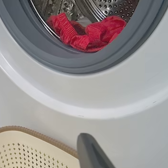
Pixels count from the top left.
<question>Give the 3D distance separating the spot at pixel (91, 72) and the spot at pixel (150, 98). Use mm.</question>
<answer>99 mm</answer>
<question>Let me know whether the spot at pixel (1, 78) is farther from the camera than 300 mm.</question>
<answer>yes</answer>
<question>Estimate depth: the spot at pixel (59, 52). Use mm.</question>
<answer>429 mm</answer>
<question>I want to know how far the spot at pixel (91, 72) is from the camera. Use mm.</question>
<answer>393 mm</answer>
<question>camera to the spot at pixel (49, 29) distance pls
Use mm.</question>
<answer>488 mm</answer>
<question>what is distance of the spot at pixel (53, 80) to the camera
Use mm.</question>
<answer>445 mm</answer>
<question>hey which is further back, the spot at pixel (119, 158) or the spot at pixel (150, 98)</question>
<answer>the spot at pixel (119, 158)</answer>
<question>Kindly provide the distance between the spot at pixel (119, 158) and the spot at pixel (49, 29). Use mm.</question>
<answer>281 mm</answer>
